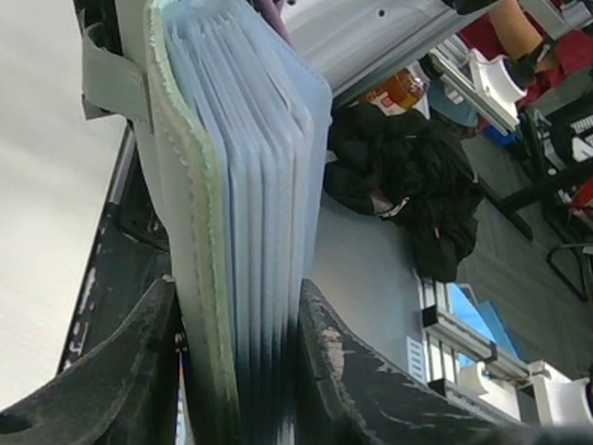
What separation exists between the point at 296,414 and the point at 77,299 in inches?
19.05

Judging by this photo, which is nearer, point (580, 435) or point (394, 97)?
point (580, 435)

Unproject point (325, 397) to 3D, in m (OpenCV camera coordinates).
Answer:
(0.003, 0.022, 0.083)

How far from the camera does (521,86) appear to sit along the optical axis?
62.09 inches

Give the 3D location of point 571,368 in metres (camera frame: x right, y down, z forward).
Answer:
(1.452, 0.778, 3.613)

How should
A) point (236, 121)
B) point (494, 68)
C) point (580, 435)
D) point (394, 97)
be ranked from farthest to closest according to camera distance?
point (494, 68) > point (394, 97) > point (236, 121) > point (580, 435)

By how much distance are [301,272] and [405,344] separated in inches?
32.13

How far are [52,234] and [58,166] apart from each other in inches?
2.92

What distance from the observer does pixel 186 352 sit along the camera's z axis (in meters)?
0.118

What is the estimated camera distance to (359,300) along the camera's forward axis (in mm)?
866

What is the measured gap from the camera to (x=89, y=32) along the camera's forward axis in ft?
0.865

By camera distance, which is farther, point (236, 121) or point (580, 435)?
point (236, 121)

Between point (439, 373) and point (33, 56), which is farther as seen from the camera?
point (439, 373)

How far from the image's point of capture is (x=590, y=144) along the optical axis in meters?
4.517

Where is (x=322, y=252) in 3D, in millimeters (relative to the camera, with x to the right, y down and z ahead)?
(31, 39, 849)

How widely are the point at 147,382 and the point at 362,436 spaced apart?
0.117ft

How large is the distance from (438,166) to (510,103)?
69.1 cm

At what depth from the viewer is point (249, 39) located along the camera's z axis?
106mm

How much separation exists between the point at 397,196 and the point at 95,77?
0.733m

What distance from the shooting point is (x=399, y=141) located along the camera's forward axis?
972 mm

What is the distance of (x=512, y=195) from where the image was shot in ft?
13.020

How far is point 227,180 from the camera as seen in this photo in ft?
0.310

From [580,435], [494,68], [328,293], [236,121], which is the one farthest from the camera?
[494,68]
